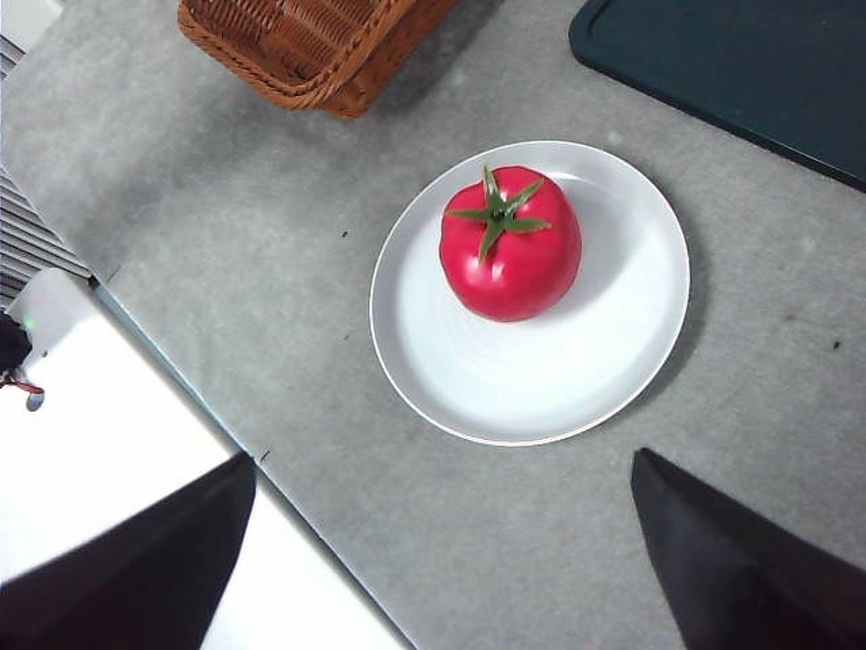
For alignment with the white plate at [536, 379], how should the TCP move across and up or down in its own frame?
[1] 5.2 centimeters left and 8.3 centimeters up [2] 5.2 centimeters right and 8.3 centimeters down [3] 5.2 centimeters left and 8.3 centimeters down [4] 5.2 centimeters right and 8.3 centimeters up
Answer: [2] 5.2 centimeters right and 8.3 centimeters down
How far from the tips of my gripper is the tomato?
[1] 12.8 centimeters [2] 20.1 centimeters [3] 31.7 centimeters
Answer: [2] 20.1 centimeters
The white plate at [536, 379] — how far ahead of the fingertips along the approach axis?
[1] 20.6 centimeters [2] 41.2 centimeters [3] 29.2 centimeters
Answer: [1] 20.6 centimeters
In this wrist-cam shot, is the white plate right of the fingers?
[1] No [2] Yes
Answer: [2] Yes
